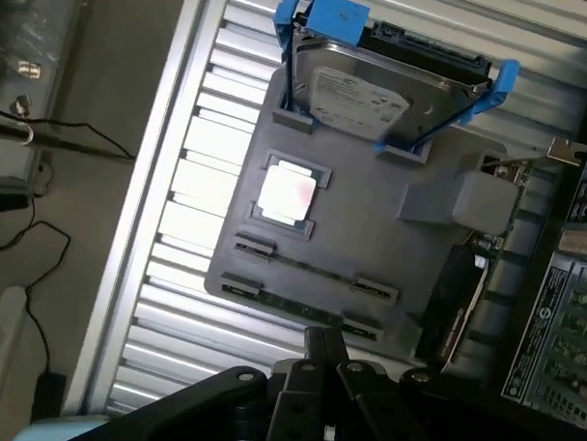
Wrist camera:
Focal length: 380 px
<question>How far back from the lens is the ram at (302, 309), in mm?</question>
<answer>324 mm from the camera.</answer>
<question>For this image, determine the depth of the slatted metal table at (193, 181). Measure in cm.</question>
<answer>The camera is 34.0 cm from the slatted metal table at (193, 181).</answer>
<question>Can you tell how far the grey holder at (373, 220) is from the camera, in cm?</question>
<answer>It's roughly 33.2 cm from the lens.</answer>
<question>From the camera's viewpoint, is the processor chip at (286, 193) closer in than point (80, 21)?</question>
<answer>yep</answer>
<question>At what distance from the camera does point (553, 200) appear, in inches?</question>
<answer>The camera is 12.7 in from point (553, 200).</answer>
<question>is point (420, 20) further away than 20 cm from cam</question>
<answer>yep</answer>
